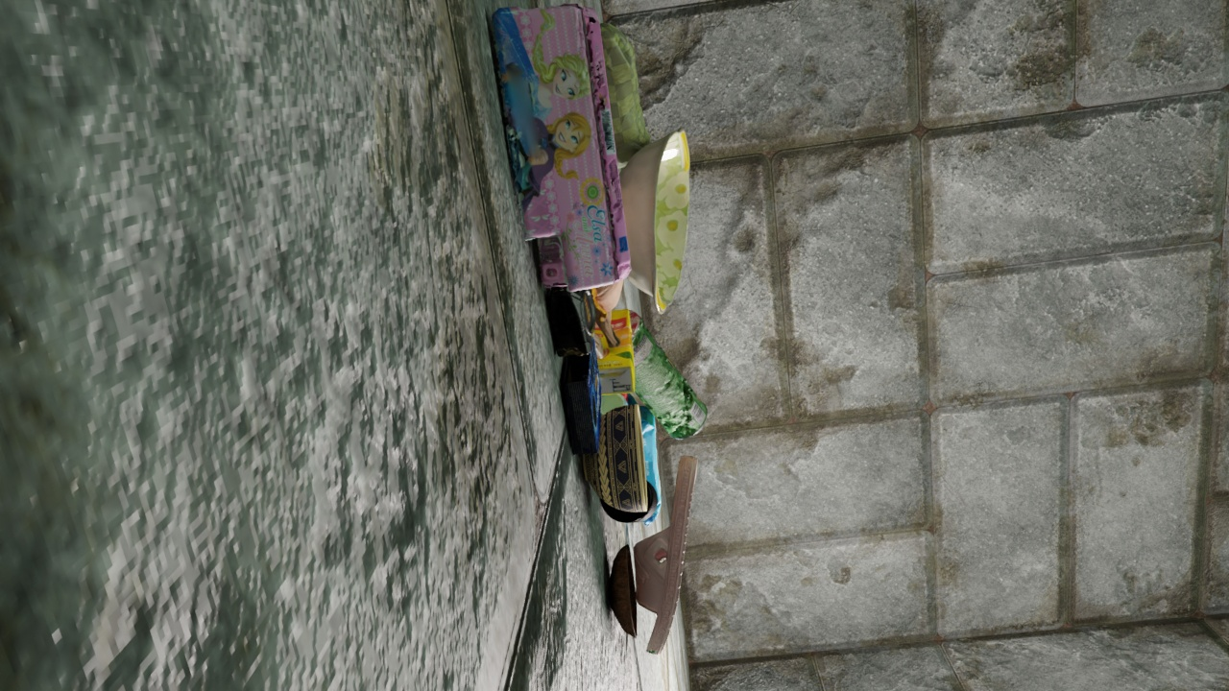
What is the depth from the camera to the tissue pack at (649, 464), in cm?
136.3
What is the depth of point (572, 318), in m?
0.81
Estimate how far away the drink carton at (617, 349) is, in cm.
108.6
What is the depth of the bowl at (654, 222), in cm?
97.7
